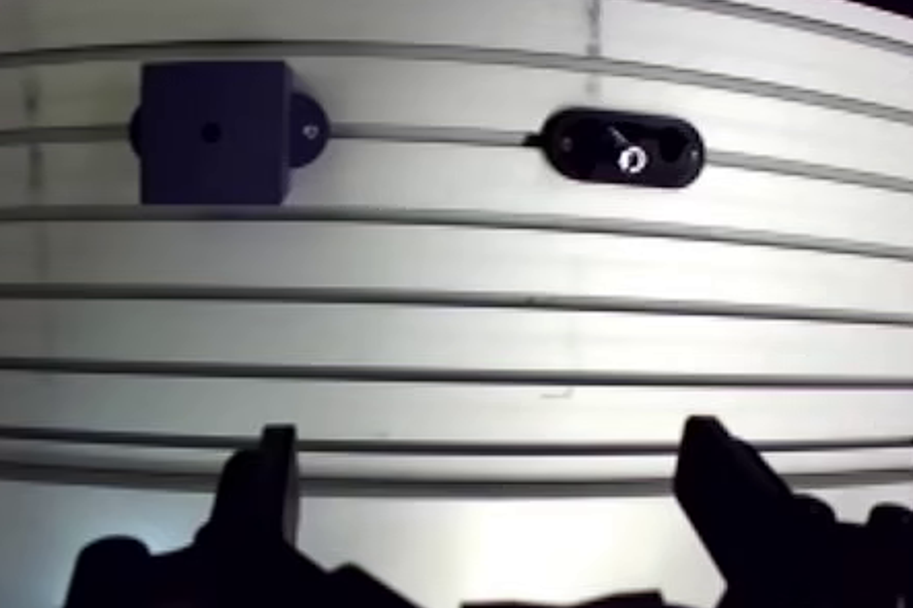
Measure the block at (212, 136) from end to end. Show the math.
Actual size ≈ 7.3 cm
Edges: (212, 62), (212, 203)
Size in the image = 203 - 62 = 141 px
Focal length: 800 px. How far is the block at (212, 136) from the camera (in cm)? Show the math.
Depth = focal length · actual size / size in the image = 800 · 7.3 / 141 = 41.4 cm
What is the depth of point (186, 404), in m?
0.506
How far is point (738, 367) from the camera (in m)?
0.500
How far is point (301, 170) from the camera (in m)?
0.464
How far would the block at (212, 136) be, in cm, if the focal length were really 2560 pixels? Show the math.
Depth = focal length · actual size / size in the image = 2560 · 7.3 / 141 = 132.5 cm
